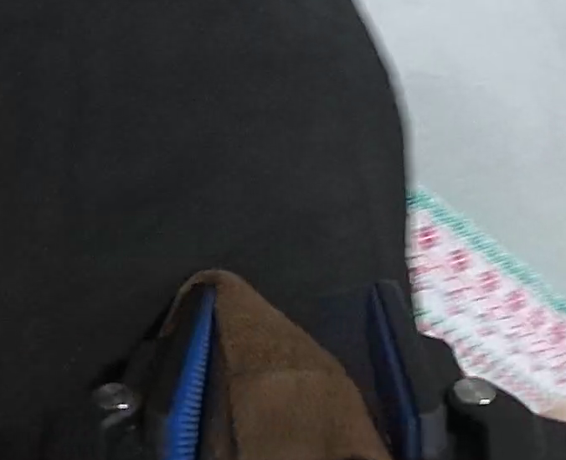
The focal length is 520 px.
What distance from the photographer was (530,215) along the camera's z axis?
1.189 ft

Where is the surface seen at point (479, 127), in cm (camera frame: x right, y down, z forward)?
(15.1, -7.6, 36.9)

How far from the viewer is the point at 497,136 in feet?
1.246

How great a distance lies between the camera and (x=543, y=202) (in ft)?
1.249

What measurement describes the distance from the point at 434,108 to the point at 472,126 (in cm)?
4.2

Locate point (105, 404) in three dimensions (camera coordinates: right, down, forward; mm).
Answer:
(-29, 29, 77)

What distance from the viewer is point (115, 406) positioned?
3.06 inches

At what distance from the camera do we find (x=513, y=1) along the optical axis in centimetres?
55.2

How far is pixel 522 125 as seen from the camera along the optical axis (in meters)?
0.414

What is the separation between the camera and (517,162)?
0.381 meters

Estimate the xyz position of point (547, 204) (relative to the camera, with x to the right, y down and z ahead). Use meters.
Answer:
(0.219, -0.017, 0.384)

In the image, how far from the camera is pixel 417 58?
361mm

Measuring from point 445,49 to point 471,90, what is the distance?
42 mm

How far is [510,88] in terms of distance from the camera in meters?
0.431
